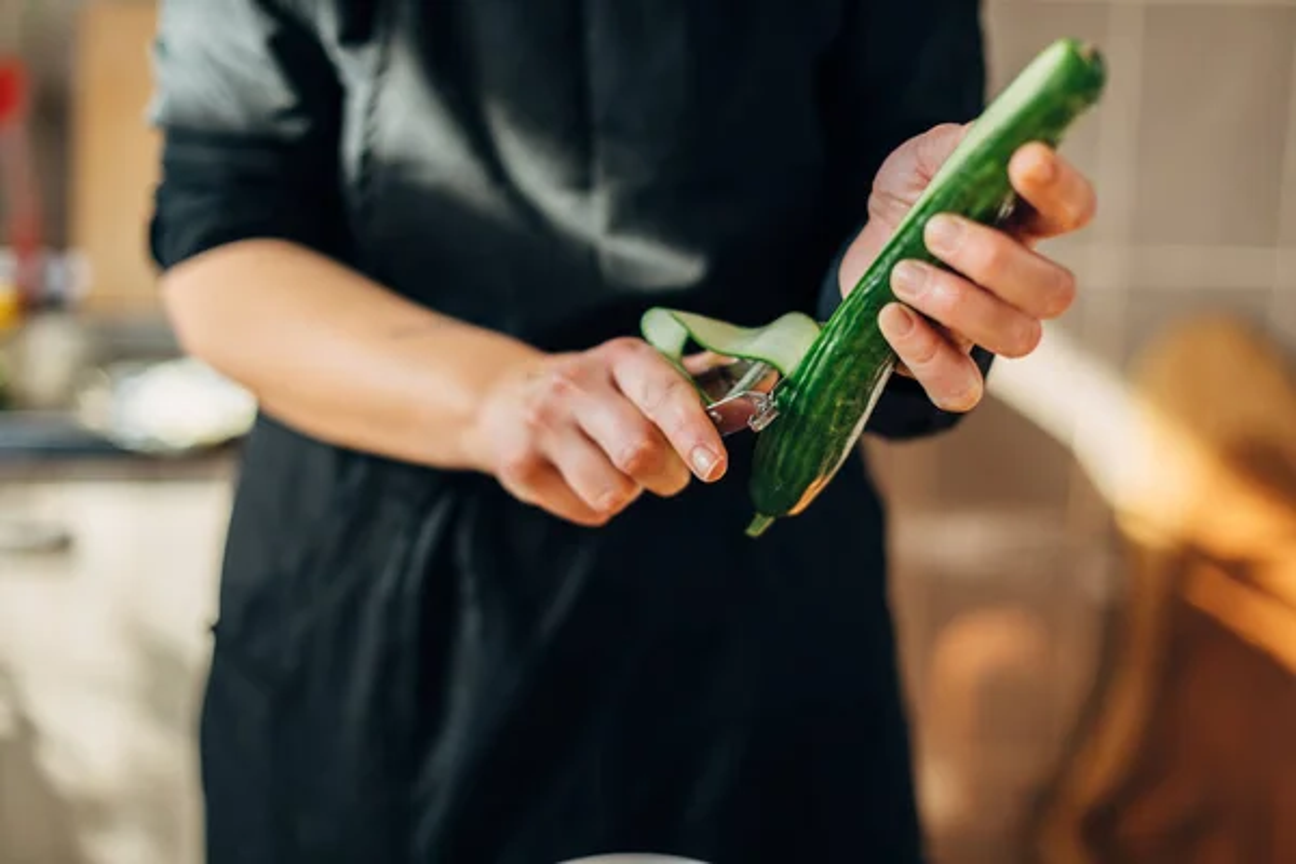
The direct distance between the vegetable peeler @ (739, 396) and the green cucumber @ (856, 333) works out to 8.4 cm.
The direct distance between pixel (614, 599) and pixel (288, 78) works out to 37.0 cm.
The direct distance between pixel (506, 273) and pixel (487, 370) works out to 13.5 cm.
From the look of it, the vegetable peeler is 82.6 cm from the camera.
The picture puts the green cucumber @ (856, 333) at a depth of 76.0 cm.
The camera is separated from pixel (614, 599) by 114.1 cm.
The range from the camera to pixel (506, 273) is 109.5 cm.
